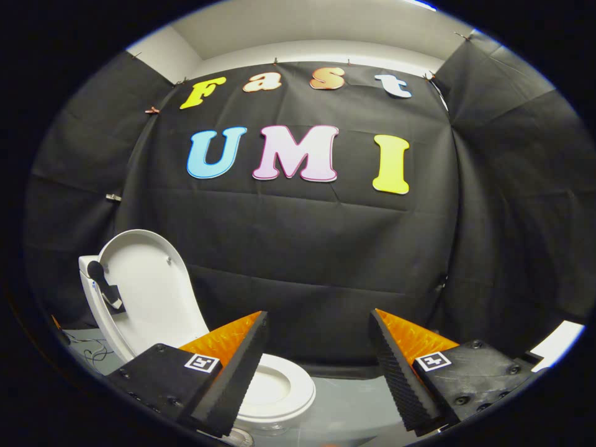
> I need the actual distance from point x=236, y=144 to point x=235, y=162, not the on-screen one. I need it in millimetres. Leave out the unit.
123
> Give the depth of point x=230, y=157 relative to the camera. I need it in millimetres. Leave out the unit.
904
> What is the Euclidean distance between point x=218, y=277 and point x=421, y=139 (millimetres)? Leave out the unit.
1187
